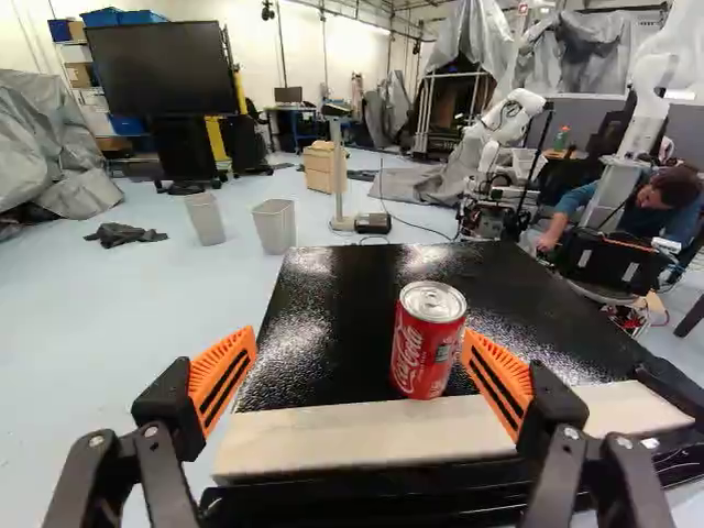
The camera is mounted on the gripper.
Query: Distance from the spot at [638, 315] to the spot at [468, 260]? (Unit: metres) Just the number.
Result: 1.25
Query: Distance from the spot at [91, 282] to the spot at [162, 140]? (Unit: metres) Just the number.
Result: 2.53
Query: Distance from the spot at [94, 91] to the spot at [473, 398]? (Unit: metres) Just the number.
Result: 5.65
Query: How far is the spot at [468, 260] from where the picture was taken? (Unit: metres) Just the number.
Result: 0.50
Query: What's the depth to the spot at [94, 91]? (Unit: metres) Just the number.
Result: 3.47
Query: please estimate depth for the spot at [638, 315]
(Unit: metres) Just the number.
Result: 1.16
Query: Distance of the spot at [91, 282] from the lens? (Unit: metres) Just the number.
Result: 1.77
